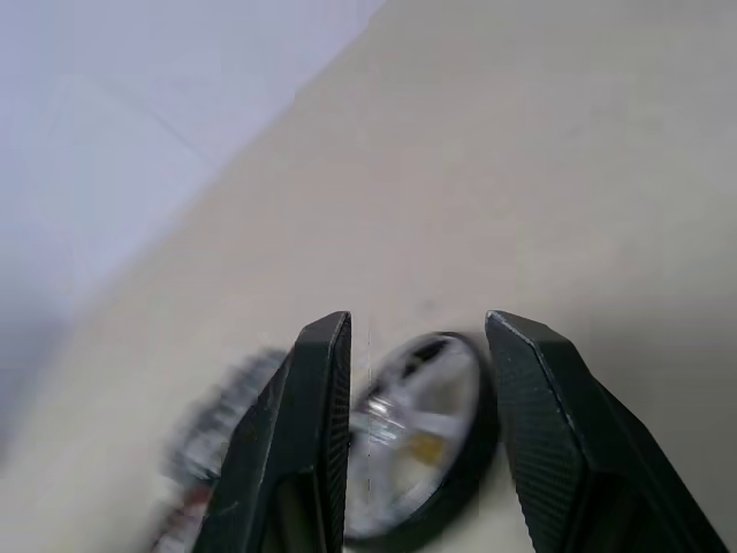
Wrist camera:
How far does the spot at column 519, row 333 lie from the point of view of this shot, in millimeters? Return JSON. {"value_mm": 81}
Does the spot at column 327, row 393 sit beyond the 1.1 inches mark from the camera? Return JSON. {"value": true}
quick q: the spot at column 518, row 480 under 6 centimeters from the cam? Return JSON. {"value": false}
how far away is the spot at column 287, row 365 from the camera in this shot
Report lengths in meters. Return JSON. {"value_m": 0.074}
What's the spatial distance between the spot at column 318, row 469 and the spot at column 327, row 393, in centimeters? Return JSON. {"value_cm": 1.2}
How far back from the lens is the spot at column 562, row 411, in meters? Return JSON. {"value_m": 0.065}
